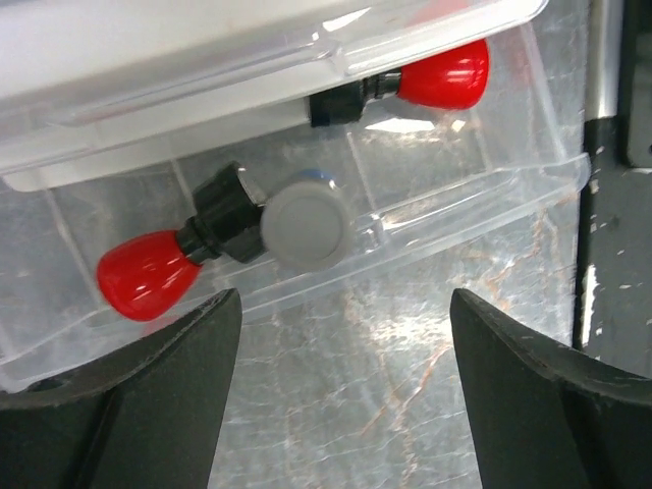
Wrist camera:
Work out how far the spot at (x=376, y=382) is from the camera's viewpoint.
0.236 metres or so.

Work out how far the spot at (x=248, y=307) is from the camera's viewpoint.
0.229 metres or so.

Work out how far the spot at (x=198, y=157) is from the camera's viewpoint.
0.218 metres or so.

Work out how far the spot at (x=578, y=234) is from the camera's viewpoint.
0.228 metres or so.

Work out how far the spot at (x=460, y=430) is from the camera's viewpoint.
0.241 metres or so.

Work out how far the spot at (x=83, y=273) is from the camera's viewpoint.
0.225 metres or so.

